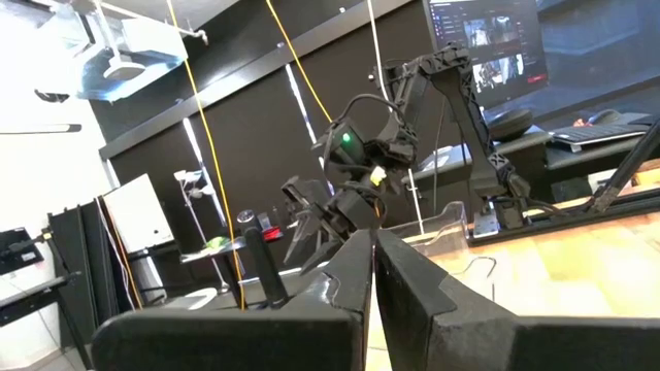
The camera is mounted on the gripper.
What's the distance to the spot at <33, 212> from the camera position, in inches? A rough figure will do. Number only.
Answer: 138
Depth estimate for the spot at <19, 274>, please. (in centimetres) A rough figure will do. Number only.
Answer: 317
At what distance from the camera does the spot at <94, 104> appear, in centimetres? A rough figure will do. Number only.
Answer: 409
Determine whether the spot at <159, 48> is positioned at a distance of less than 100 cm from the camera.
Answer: No.
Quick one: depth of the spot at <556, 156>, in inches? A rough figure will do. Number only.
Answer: 41
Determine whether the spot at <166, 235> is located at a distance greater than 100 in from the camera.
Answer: Yes.
